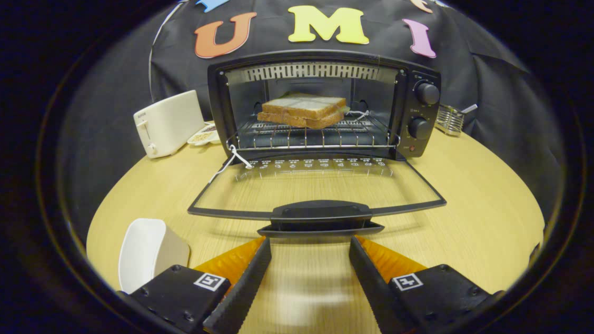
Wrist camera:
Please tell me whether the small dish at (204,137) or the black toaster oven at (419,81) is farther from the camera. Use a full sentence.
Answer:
Of the small dish at (204,137) and the black toaster oven at (419,81), the one with the larger depth is the small dish.
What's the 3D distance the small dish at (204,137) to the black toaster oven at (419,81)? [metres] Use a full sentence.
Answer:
Taking depth into account, the small dish at (204,137) and the black toaster oven at (419,81) are 0.465 meters apart.
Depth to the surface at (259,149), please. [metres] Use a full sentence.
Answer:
The range from the camera to the surface at (259,149) is 0.267 meters.
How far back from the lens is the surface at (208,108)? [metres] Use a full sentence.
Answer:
From the viewpoint of this photo, the surface at (208,108) is 0.647 meters away.
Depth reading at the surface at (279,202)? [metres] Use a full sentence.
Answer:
In camera coordinates, the surface at (279,202) has a depth of 0.201 meters.
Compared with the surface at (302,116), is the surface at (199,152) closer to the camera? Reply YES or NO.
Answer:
NO
